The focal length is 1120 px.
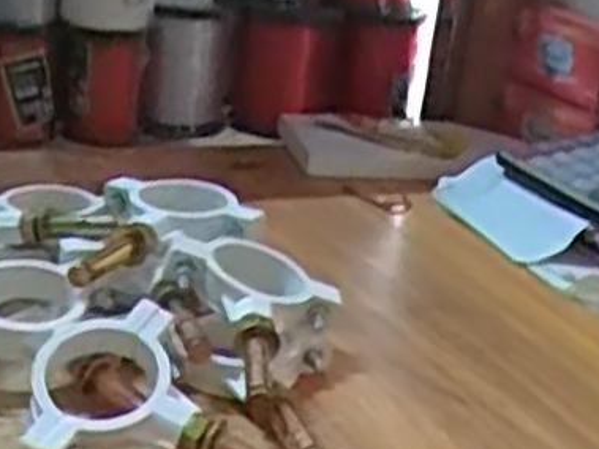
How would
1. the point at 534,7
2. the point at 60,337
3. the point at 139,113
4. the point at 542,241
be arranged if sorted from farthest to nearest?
the point at 534,7
the point at 139,113
the point at 542,241
the point at 60,337

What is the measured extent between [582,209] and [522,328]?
0.456 feet

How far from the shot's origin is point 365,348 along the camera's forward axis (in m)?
0.595

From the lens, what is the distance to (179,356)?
0.512 meters

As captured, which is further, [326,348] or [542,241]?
[542,241]

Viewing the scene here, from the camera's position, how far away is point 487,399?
0.553 metres

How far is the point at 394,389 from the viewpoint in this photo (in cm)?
55.5

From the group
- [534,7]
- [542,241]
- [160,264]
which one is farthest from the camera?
[534,7]

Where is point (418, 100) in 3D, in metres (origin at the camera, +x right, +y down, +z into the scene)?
(0.107, -0.112, 1.010)

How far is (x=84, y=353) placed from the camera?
49.2 cm

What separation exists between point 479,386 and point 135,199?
20.4cm

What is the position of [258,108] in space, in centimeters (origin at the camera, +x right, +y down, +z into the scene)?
(-3.5, -9.9, 95.8)

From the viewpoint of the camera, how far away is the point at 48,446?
44.4cm

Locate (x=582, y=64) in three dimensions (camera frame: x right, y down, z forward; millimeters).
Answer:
(224, -127, 884)

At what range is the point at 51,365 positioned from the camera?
1.602 feet

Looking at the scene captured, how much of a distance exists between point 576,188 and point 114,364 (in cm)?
36.6

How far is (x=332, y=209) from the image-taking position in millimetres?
806

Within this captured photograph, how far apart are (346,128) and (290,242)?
0.520 feet

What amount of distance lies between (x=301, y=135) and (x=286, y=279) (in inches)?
12.61

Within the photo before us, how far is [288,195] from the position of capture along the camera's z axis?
0.800 meters

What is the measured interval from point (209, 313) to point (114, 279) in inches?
1.93

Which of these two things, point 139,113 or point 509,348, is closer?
point 509,348
